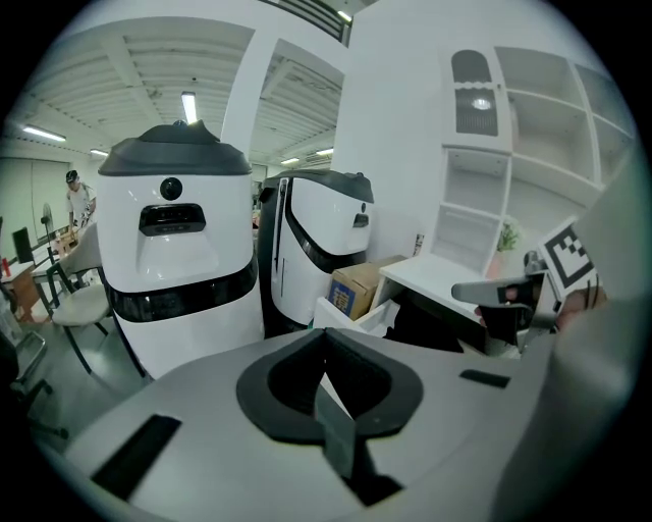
distance the drawer seen at 334,314 to the surface at 224,193: 0.414 m
distance the surface at 409,281 to the surface at 263,126: 4.094 m
distance the surface at 211,167 to the surface at 295,302: 0.703 m
distance the surface at 277,196 to the surface at 413,384: 0.888 m
